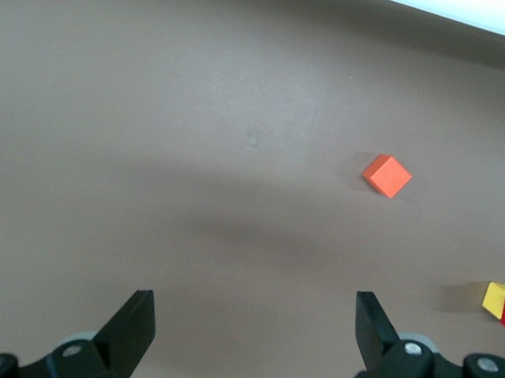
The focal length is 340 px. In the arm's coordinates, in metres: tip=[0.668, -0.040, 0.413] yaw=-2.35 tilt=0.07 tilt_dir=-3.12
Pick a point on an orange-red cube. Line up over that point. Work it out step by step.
Orange-red cube: pixel (386, 174)
Where the gripper would land: (259, 173)
Error right in the picture ≈ 0.201 m
Error up in the picture ≈ 0.000 m
Picture right, in the arm's axes = (cos(yaw), sin(yaw)) = (cos(-2.35), sin(-2.35)) = (-0.703, -0.711)
Picture up, in the arm's axes = (-sin(yaw), cos(yaw)) = (0.711, -0.703)
Move = error right * picture right + error up * picture up = 0.201 * (-0.703, -0.711) + 0.000 * (0.711, -0.703) = (-0.141, -0.143) m
Goal = tip + move = (0.668, -0.040) + (-0.141, -0.143) = (0.527, -0.183) m
Length of the move = sqrt((-0.141)^2 + (-0.143)^2) = 0.201 m
Lined up to begin with (within 0.02 m)? 0.201 >= 0.02, so no
